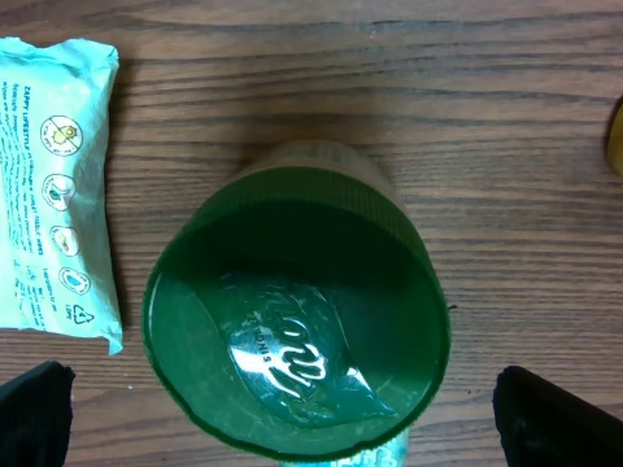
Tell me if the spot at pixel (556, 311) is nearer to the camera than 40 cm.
Yes.
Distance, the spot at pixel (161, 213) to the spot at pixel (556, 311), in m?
Roughly 0.166 m in a straight line.
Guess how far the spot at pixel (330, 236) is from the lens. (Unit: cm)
Its depth is about 8.2 cm.
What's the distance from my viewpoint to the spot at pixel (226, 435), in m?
I'd say 0.097 m.
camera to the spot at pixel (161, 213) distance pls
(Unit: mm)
Roughly 170 mm.
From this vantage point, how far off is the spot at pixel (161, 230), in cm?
Around 17.2 cm.
